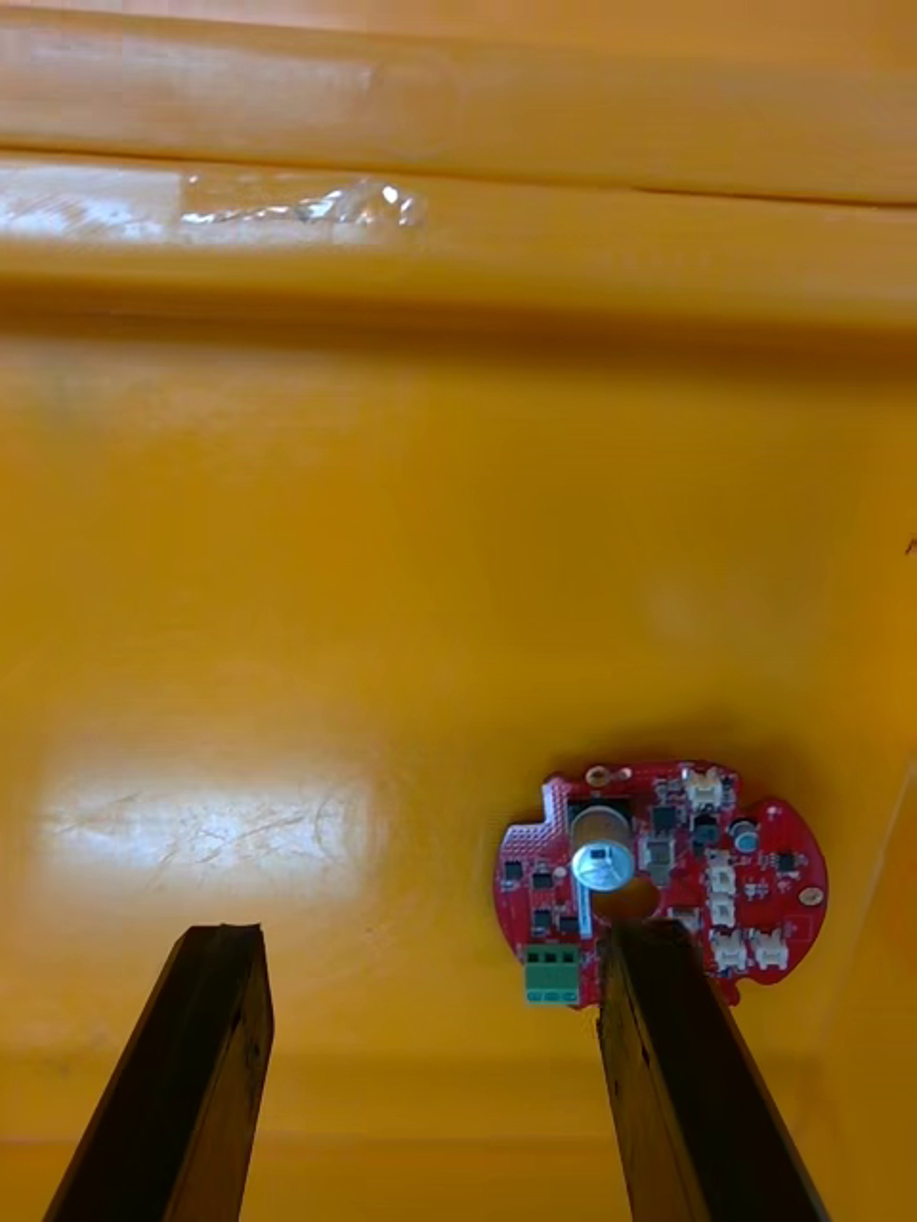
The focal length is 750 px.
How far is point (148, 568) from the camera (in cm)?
18.2
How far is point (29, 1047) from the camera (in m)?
0.235
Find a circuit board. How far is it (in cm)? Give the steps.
Position in the image: (665, 883)
Edge pixels: (493, 888), (825, 880)
Size in the image = √((825 − 493)² + (888 − 880)²) = 332 px
Physical size ≈ 9.0 cm
Distance = focal length × physical size ÷ size in the image = 750 × 9.0 ÷ 332 = 20.3 cm
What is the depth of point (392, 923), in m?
0.222
